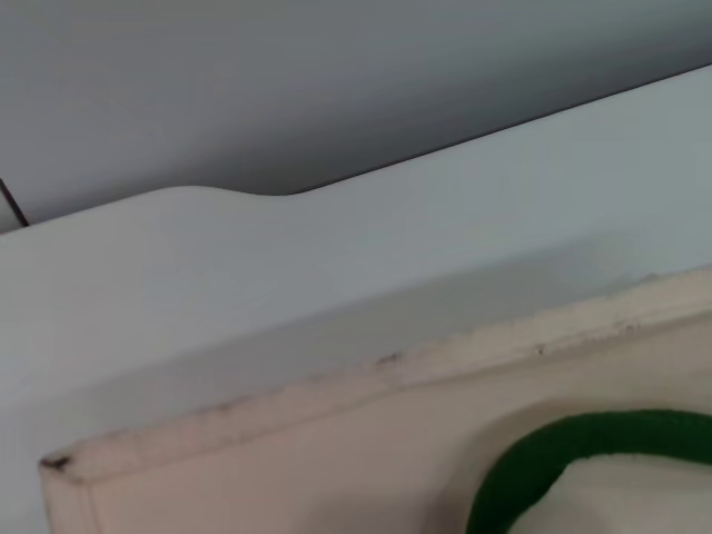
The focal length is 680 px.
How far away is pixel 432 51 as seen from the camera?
0.985 ft

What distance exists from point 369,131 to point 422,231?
64 millimetres

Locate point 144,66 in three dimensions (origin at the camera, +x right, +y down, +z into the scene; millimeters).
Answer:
(-73, -73, 245)

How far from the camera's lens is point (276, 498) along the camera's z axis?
0.21 meters

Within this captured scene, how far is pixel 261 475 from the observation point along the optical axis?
0.672ft

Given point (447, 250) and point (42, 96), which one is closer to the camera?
point (42, 96)

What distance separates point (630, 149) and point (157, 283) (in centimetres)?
22.5

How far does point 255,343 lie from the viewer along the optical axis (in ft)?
0.89

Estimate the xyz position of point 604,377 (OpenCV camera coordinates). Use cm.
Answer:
(8.0, 3.4, 21.3)

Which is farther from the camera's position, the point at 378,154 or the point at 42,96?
the point at 378,154

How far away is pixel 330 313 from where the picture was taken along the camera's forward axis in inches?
10.95

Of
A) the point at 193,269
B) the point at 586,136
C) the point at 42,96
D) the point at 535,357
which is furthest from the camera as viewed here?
the point at 586,136

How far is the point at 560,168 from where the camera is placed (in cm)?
31.5

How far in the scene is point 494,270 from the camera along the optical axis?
11.49 inches

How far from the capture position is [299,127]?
1.002ft

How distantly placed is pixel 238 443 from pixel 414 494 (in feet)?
0.19

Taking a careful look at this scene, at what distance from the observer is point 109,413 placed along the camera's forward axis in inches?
10.03

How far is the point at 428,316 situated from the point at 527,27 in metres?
0.14

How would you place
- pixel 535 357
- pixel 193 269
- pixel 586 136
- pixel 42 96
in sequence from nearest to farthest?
pixel 535 357 → pixel 42 96 → pixel 193 269 → pixel 586 136

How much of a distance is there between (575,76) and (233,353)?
0.23 meters

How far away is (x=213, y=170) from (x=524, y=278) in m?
0.14

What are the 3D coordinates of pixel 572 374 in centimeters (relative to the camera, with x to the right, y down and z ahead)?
(7.0, 3.3, 21.3)

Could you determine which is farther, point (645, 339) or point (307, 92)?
point (307, 92)
